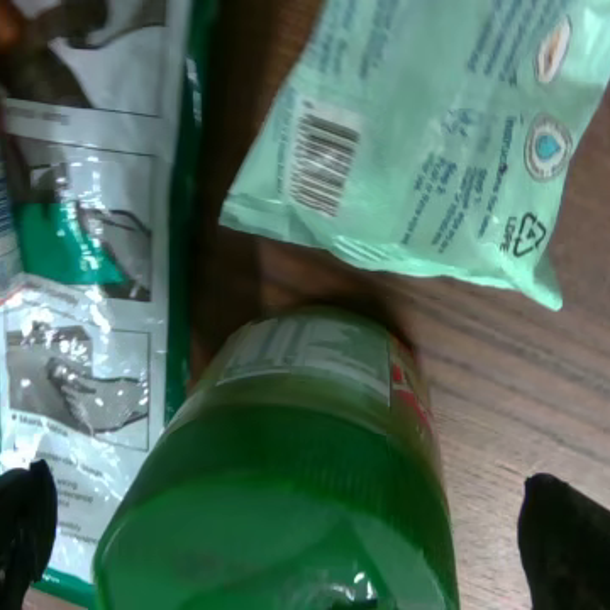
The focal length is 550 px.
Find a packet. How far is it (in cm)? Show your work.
Location: (404, 170)
Edges: (288, 79), (573, 152)
Size in pixels = sqrt((573 - 288)**2 + (152 - 79)**2) = 294 px
Actual size ~ 6.0 cm
Depth = focal length * actual size / size in pixels = 550 * 6.0 / 294 = 11.2 cm
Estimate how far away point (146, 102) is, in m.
0.138
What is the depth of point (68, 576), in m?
0.200
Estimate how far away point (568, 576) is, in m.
0.079
